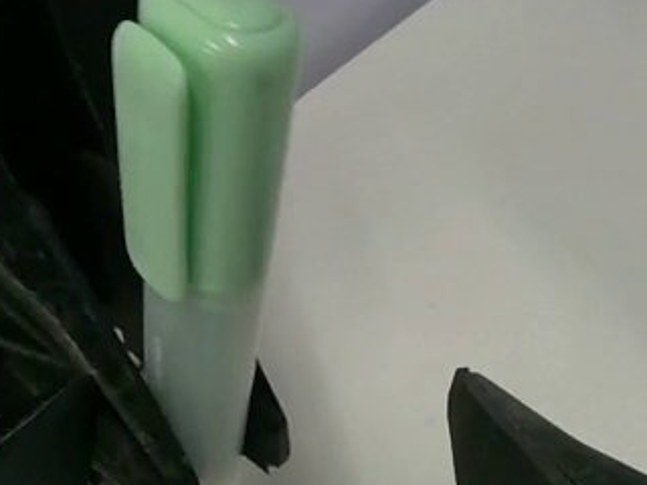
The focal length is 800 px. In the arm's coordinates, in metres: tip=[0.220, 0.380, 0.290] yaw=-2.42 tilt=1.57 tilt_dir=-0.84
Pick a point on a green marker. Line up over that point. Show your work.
Green marker: pixel (207, 61)
Spot straight below the gripper: (271, 391)
Offset right in the picture ≈ 0.032 m, after correcting for the viewing angle (in raw pixels, the point is left of the landing spot)
Offset up in the picture ≈ 0.004 m
Picture right, in the arm's axes = (cos(yaw), sin(yaw)) = (cos(-2.42), sin(-2.42)) = (-0.751, -0.661)
Picture up, in the arm's axes = (-sin(yaw), cos(yaw)) = (0.661, -0.751)
Move = offset right · picture right + offset up · picture up = 0.032 · (-0.751, -0.661) + 0.004 · (0.661, -0.751) = (-0.021, -0.024) m
New position = tip + move = (0.220, 0.380) + (-0.021, -0.024) = (0.199, 0.356) m
Length of the move = √((-0.021)² + (-0.024)²) = 0.032 m
Lined up before the move (within 0.02 m)? 0.032 ≥ 0.02, so no
